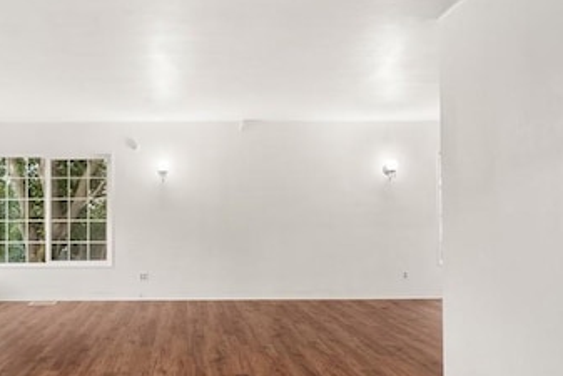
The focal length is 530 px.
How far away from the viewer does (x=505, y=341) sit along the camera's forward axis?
3.22m

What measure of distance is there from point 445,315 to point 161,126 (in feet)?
17.0

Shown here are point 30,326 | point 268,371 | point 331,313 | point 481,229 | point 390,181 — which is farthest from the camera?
point 390,181

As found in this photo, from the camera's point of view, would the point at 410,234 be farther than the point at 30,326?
Yes

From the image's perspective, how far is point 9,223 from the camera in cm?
733

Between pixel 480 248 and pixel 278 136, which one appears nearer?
pixel 480 248

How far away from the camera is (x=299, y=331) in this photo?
5829mm

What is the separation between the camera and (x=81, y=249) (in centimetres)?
755

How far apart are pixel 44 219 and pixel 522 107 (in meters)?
6.56

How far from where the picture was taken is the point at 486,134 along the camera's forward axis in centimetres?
348

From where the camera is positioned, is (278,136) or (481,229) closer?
(481,229)

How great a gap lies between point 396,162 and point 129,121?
13.4 ft

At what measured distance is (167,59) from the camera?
4592 mm

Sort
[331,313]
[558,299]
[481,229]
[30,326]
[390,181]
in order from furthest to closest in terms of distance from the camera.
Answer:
[390,181] > [331,313] > [30,326] > [481,229] > [558,299]

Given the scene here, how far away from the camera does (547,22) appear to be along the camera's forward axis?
296cm

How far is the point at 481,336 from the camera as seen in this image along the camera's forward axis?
346 cm

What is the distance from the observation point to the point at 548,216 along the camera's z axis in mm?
2927

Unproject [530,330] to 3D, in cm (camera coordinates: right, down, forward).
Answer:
(129, 76, 301)

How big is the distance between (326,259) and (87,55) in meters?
4.95

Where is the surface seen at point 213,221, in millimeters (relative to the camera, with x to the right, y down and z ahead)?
(-1053, 510, 7840)

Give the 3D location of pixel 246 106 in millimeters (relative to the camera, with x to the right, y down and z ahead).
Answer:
(-479, -1040, 6812)

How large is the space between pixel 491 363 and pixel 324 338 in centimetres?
238

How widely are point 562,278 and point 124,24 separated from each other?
3084 mm
